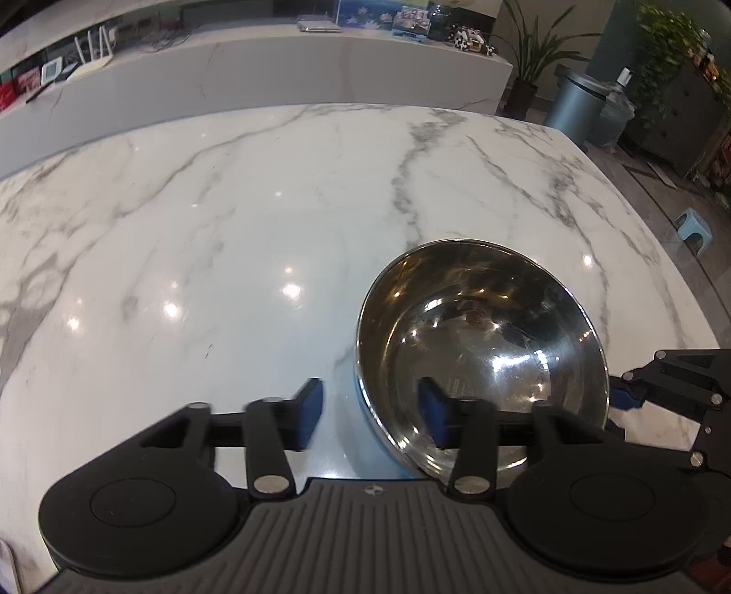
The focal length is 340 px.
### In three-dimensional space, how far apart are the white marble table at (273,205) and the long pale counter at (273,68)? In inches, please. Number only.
44.1

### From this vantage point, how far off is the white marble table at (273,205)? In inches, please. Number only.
10.4

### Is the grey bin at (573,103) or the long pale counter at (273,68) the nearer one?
long pale counter

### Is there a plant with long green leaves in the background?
Yes, a plant with long green leaves stands behind the table.

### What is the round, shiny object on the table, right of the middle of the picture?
It is a shiny metal bowl.

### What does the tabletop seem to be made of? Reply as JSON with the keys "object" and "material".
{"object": "tabletop", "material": "marble or marble-look stone"}

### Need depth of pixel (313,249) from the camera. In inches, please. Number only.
9.7

